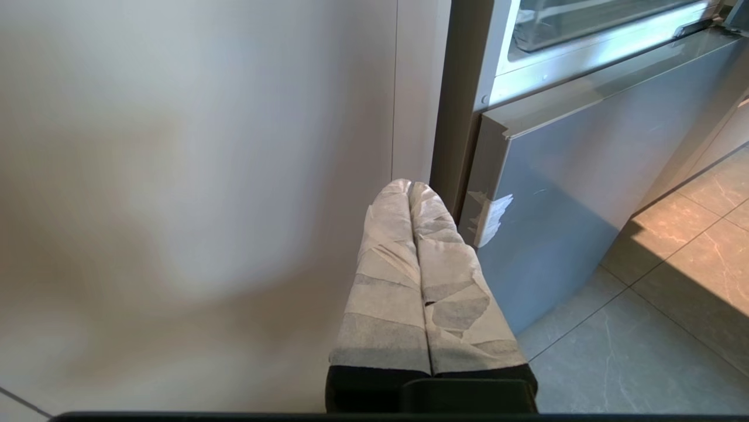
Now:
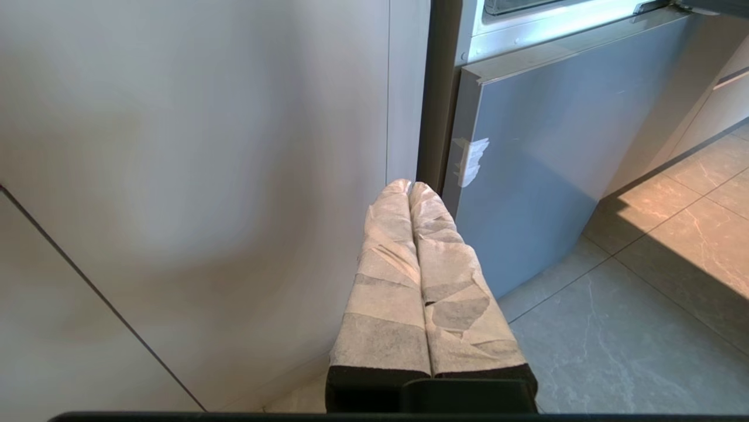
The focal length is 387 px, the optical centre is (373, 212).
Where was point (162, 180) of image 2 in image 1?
[103, 276]
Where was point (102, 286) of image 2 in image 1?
[30, 402]
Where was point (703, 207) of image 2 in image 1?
[722, 230]
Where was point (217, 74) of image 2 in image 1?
[169, 148]
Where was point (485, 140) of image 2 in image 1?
[509, 197]
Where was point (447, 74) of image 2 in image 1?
[465, 117]
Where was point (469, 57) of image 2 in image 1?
[491, 100]
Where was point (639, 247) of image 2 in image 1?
[658, 276]
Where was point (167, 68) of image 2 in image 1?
[95, 147]
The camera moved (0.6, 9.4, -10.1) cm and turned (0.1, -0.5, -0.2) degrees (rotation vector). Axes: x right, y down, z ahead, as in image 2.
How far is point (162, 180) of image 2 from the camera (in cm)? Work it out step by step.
In image 1: (103, 276)
Lens distortion: small
With the camera's turn undone = (103, 276) rotated by (-0.1, 0.5, 0.2) degrees = (108, 275)
Shift in y = 275 - 180 = 95 px
Pixels from centre = 275 - 212 = 63 px
Depth = (focal length · move down - pixels from centre · move ahead) / shift = (387 · 9.4 - 63 · (-10.1)) / 95 = (3637.8 - (-636.3)) / 95 = 4274.1 / 95 = 45.0 cm
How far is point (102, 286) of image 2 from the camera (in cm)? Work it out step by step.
In image 1: (30, 402)
Lens distortion: small
With the camera's turn undone = (30, 402) rotated by (-0.1, 0.5, 0.2) degrees = (35, 400)
Shift in y = 400 - 286 = 114 px
Pixels from centre = 400 - 212 = 188 px
Depth = (focal length · move down - pixels from centre · move ahead) / shift = (387 · 9.4 - 188 · (-10.1)) / 114 = (3637.8 - (-1898.8)) / 114 = 5536.6 / 114 = 48.6 cm
